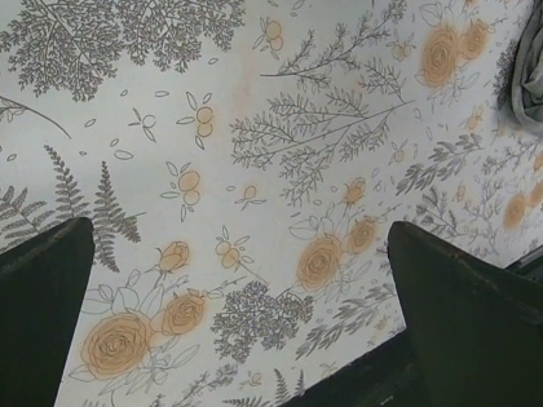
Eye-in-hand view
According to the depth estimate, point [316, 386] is 41 cm from the camera.
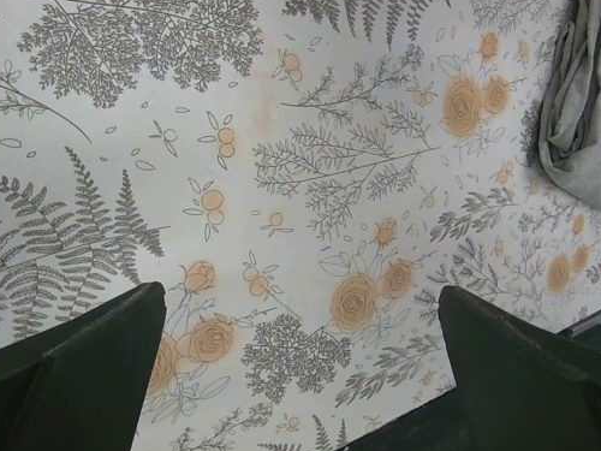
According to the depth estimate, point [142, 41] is 24 cm from the camera.
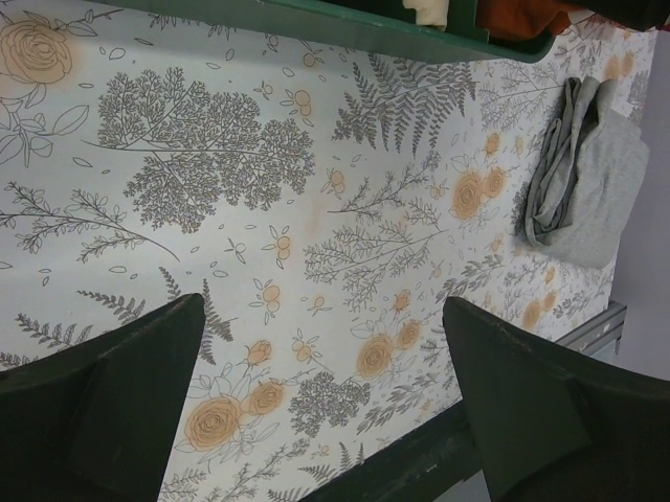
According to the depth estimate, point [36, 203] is 20 cm from the camera.
